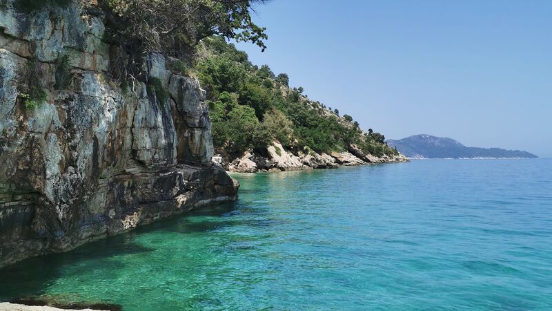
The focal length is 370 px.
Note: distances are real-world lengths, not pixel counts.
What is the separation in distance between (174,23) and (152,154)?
8081 millimetres

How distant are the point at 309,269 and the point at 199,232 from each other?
7.81m

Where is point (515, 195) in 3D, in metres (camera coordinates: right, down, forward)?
(24.14, 4.06, 37.44)

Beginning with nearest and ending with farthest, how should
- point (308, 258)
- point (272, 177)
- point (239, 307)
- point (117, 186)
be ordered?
point (239, 307), point (308, 258), point (117, 186), point (272, 177)

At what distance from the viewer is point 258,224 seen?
72.1 feet

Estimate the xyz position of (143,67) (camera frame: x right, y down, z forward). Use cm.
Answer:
(-719, -476, 2014)

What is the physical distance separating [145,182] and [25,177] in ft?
27.5

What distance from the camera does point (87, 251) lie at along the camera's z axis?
15219 mm

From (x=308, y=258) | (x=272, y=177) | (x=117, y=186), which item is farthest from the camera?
(x=272, y=177)

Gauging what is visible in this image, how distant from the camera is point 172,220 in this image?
22.4 meters

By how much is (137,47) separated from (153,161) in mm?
6059

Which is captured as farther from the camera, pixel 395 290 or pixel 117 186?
pixel 117 186

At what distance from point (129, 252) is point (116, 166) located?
187 inches

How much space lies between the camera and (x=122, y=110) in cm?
1802

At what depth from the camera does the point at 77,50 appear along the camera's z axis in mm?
15281

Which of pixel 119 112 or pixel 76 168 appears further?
pixel 119 112

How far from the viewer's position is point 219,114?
6425 cm

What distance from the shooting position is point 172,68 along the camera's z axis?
25.4 metres

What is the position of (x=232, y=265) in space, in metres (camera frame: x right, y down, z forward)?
(-1.67, 4.17, 14.17)

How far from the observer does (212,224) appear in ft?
70.9

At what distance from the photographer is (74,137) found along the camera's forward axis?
1430cm

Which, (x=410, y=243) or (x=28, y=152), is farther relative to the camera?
(x=410, y=243)

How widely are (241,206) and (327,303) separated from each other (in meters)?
18.4
